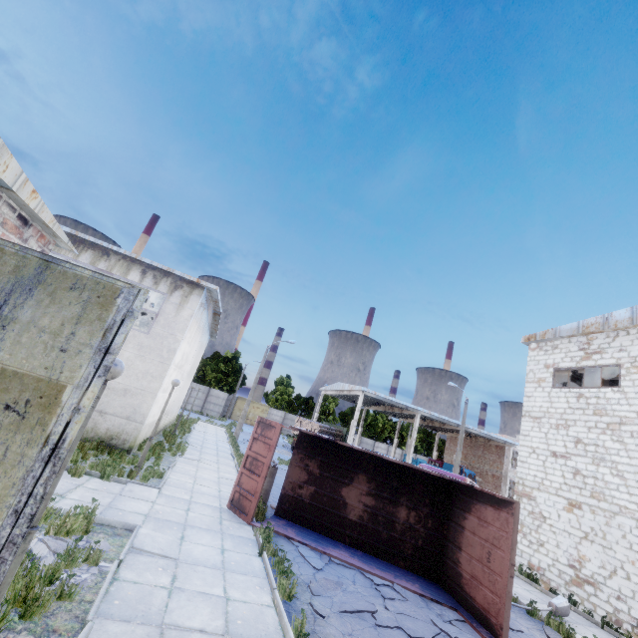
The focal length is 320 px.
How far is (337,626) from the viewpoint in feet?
20.3

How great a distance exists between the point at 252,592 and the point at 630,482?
545 inches

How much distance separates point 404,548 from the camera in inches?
398

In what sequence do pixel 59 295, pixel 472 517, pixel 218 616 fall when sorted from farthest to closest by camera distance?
1. pixel 472 517
2. pixel 218 616
3. pixel 59 295

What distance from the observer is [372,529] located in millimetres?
10453

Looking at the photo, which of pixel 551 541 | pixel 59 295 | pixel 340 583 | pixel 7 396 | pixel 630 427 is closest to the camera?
pixel 7 396

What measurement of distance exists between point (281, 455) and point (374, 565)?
804 inches

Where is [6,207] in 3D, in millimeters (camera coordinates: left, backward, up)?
(4198, -4285, 1493)

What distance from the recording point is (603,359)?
14094 mm

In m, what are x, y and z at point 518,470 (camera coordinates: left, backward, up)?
(-9.90, -15.80, -7.48)

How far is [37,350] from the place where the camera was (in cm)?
203

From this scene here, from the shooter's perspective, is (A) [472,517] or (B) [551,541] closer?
(A) [472,517]

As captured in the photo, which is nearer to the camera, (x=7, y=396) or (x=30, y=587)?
(x=7, y=396)

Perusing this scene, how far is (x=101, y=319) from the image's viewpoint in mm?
2150

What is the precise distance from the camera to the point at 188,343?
57.9 ft

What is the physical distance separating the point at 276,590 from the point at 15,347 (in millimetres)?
7042

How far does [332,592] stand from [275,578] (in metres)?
1.39

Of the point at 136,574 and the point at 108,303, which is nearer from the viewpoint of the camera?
the point at 108,303

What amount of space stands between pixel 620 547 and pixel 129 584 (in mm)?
15558

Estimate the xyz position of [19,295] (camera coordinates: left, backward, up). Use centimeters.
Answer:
(195, -208, 15)

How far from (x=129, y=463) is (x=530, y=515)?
17293 millimetres

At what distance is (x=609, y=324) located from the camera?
1411 cm

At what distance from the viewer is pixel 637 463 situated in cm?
1175
